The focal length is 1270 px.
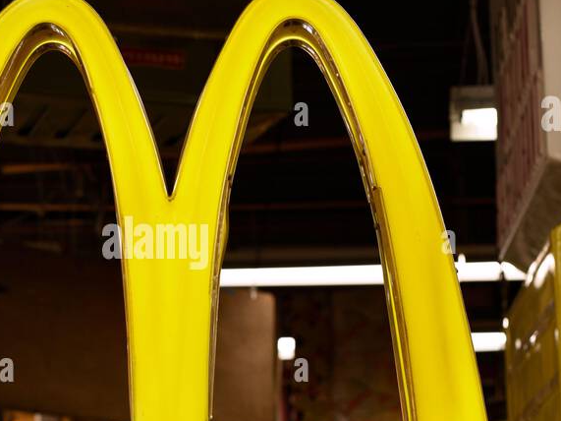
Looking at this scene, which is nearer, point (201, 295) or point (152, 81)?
point (201, 295)

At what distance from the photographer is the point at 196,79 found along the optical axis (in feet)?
13.1

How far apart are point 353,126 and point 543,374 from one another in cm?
208

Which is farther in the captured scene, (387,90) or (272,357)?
(272,357)

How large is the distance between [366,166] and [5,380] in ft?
15.5

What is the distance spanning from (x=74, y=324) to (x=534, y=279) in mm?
3240

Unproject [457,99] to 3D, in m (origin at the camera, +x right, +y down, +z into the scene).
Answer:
(0.71, -0.44, 5.28)

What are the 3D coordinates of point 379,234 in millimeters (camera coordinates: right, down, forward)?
(131, 33, 1715)

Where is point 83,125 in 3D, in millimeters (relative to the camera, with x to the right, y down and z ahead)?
(-672, -291, 4321)

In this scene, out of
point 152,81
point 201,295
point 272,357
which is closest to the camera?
point 201,295

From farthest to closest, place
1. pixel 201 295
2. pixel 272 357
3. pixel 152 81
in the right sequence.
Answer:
pixel 272 357 > pixel 152 81 > pixel 201 295

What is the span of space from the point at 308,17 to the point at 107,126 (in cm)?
31

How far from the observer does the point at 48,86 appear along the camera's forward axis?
3971mm

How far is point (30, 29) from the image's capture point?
175cm

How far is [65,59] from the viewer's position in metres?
3.93

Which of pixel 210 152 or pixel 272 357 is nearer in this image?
pixel 210 152

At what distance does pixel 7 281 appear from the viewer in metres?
6.34

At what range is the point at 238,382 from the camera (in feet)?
23.2

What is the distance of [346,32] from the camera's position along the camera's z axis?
5.81 ft

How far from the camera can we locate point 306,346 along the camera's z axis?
12.8 metres

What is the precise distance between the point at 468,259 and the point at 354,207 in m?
1.56

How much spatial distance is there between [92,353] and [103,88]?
497cm

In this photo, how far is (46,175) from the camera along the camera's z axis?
33.4 ft
